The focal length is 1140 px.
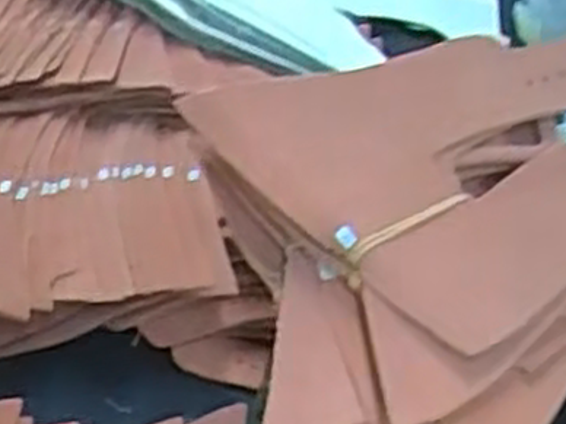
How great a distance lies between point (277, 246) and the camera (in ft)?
1.402

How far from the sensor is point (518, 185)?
403 millimetres

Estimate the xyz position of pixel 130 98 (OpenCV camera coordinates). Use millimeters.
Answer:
(-91, -67, 675)

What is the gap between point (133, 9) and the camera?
726mm

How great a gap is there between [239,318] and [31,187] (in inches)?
5.22

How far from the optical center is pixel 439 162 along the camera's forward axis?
410 millimetres

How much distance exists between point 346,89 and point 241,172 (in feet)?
0.171

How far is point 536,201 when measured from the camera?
39.5 centimetres

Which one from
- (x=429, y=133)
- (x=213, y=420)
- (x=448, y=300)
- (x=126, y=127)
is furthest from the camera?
(x=126, y=127)

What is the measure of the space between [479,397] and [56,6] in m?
0.477

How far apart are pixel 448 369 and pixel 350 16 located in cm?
52.6

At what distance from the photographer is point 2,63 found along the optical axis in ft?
2.179

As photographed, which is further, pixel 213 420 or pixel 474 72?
pixel 213 420

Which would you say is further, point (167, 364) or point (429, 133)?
point (167, 364)

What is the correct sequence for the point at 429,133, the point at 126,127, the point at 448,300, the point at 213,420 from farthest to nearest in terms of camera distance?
the point at 126,127
the point at 213,420
the point at 429,133
the point at 448,300

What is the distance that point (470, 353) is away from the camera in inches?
14.25

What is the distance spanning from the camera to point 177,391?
0.587 m

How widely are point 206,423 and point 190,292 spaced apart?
0.224ft

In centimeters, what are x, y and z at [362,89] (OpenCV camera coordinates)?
(3.0, -4.6, 42.9)

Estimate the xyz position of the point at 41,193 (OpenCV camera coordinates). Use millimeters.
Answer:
(-130, -10, 608)

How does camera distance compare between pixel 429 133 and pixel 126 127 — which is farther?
pixel 126 127

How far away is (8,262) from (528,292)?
297 millimetres

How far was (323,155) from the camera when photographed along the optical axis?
1.352ft
